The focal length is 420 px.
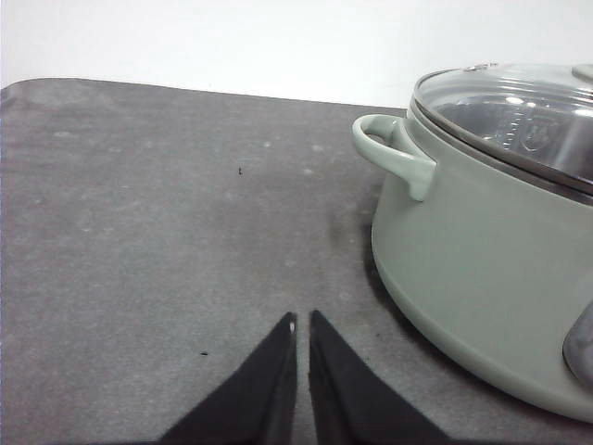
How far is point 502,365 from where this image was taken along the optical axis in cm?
22.3

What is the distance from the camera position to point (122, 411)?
0.724ft

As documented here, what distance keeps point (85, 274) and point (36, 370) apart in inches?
3.20

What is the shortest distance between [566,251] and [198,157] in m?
0.395

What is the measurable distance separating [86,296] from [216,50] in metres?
0.498

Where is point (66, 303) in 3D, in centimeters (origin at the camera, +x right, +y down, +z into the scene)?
(-15.9, 5.4, 27.8)

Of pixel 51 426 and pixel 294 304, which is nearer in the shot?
pixel 51 426

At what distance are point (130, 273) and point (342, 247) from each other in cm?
17.1

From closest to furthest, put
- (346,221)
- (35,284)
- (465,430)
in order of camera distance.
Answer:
(465,430) → (35,284) → (346,221)

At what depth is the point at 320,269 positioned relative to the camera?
337 millimetres

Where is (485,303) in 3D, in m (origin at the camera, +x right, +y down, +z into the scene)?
(0.091, 0.042, 0.218)

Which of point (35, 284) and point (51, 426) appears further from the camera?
point (35, 284)

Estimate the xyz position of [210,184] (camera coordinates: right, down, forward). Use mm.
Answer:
(-100, -38, 433)

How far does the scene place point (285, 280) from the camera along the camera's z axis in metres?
0.321

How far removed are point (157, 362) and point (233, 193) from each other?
210mm

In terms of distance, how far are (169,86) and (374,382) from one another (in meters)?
0.700

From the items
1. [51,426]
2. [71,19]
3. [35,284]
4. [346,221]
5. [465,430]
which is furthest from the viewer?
[71,19]

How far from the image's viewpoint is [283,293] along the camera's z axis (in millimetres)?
309

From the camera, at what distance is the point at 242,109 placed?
25.45 inches

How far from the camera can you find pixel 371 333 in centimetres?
28.5

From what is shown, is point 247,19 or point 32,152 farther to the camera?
point 247,19

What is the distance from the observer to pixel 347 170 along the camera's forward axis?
50.3 centimetres

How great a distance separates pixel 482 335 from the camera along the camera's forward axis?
0.226m
